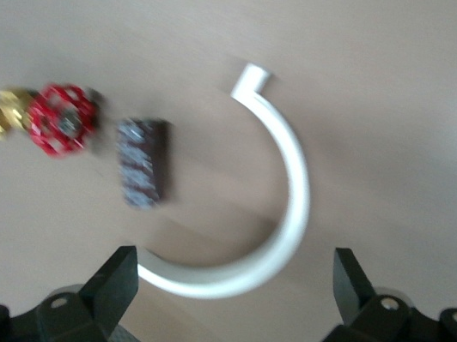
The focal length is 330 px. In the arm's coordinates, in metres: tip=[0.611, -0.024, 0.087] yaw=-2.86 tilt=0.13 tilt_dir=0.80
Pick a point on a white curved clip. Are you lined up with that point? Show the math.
White curved clip: pixel (231, 279)
Where the gripper would land: (256, 202)
Error right in the image ≈ -0.017 m
Error up in the image ≈ -0.055 m
Image right, in the arm's axes = (cos(yaw), sin(yaw)) = (cos(-2.86), sin(-2.86)) = (-0.961, -0.278)
Image up, in the arm's axes = (-sin(yaw), cos(yaw)) = (0.278, -0.961)
Move = error right × image right + error up × image up = -0.017 × (-0.961, -0.278) + (-0.055) × (0.278, -0.961) = (0.001, 0.058) m
Target = tip + move = (0.611, -0.024) + (0.001, 0.058) = (0.612, 0.034) m
Distance to move = √(0.001² + 0.058²) = 0.058 m
Lined up (within 0.02 m)? 0.058 ≥ 0.02, so no
